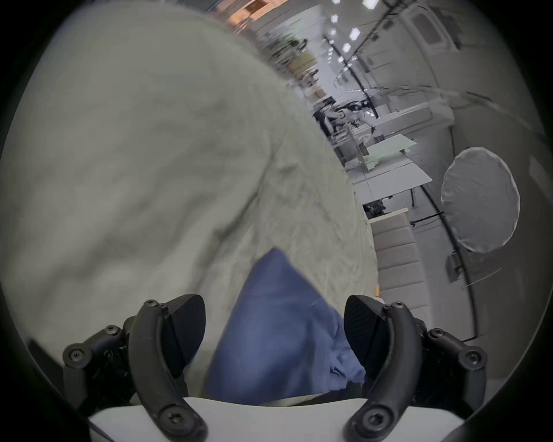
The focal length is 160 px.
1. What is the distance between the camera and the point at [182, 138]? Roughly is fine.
~121 millimetres
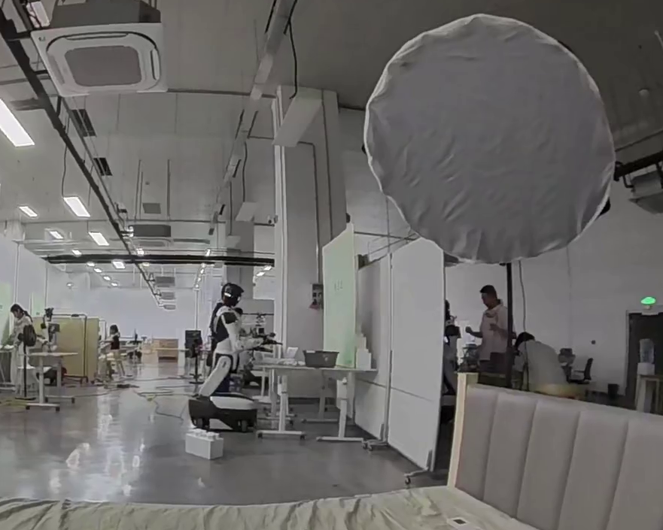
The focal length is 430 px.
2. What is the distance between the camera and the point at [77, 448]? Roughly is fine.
~2888 millimetres
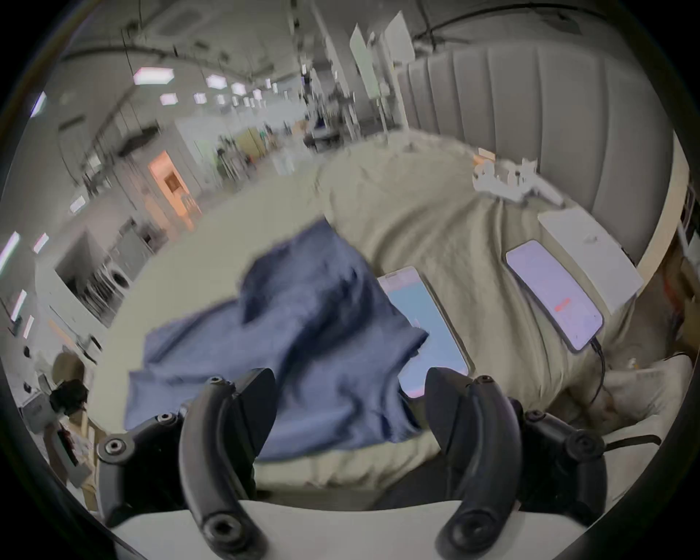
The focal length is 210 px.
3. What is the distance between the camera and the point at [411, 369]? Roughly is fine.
~187 millimetres
